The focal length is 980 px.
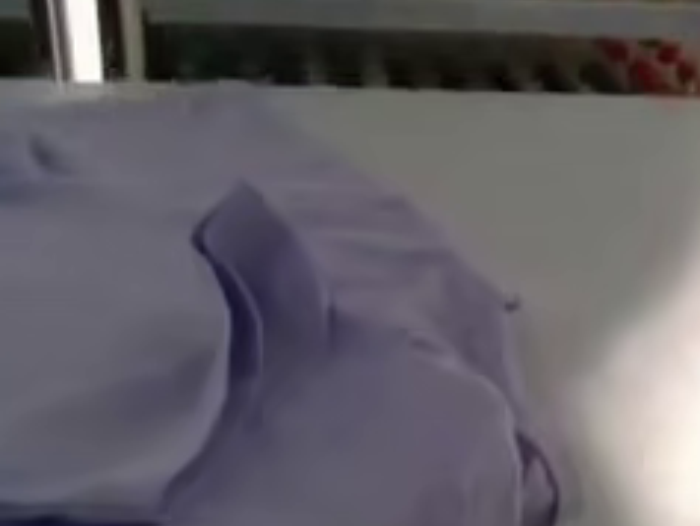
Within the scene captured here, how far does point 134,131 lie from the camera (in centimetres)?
51.2

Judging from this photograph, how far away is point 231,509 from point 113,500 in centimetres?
3.2

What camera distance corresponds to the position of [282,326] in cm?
30.6

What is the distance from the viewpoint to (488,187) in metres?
0.485

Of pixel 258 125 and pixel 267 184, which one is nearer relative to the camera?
pixel 267 184

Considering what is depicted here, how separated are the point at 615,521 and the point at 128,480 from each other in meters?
0.137

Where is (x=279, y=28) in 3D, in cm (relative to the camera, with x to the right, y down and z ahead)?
(-8.6, -30.1, 132.5)

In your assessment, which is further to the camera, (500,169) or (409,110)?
(409,110)

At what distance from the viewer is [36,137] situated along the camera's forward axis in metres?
0.501

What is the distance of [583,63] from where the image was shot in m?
1.377

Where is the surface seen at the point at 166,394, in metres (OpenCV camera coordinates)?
(-0.053, 0.039, 0.293)

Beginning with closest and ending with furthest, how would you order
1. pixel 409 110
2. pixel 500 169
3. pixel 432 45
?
1. pixel 500 169
2. pixel 409 110
3. pixel 432 45

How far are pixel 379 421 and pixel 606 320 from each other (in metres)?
0.142

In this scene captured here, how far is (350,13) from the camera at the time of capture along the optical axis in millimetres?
1095

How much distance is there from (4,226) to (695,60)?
1.175 metres

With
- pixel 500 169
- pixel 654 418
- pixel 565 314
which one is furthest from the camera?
pixel 500 169

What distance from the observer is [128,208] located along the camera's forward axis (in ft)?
1.416

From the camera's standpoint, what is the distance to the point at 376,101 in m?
0.581

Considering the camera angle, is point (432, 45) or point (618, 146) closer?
point (618, 146)

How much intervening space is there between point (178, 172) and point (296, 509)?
23.9 centimetres

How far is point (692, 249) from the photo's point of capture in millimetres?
437

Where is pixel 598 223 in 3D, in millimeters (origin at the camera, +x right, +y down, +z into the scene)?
(117, -19, 454)

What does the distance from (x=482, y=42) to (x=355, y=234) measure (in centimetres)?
103.6
